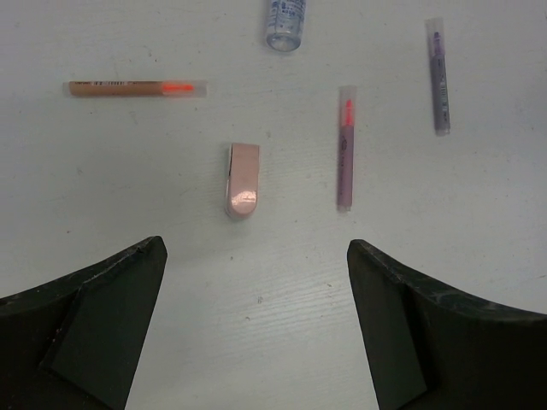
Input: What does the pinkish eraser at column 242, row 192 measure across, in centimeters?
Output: 2.3 cm
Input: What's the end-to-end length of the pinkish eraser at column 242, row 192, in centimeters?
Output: 6.2 cm
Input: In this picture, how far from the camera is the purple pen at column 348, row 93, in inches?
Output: 12.9 in
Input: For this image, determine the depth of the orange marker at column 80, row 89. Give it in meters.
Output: 0.282 m
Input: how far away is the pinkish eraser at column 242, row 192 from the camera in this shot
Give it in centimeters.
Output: 26.7 cm
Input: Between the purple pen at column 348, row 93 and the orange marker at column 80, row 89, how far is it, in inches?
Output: 9.5 in
